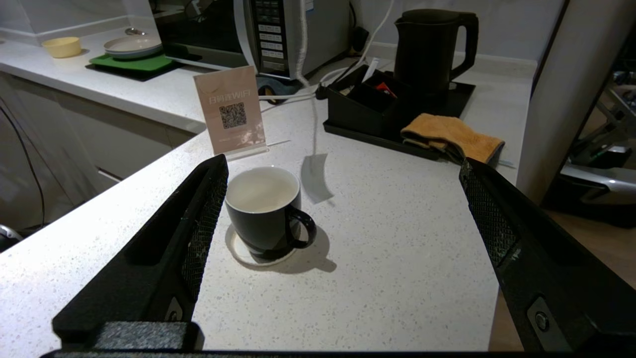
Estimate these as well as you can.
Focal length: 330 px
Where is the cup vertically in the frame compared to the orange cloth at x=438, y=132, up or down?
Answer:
Down.
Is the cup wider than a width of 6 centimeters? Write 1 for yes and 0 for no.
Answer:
1
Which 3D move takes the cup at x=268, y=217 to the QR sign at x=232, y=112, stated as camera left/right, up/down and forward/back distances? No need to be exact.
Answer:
10 centimeters left, 16 centimeters up and 21 centimeters forward.
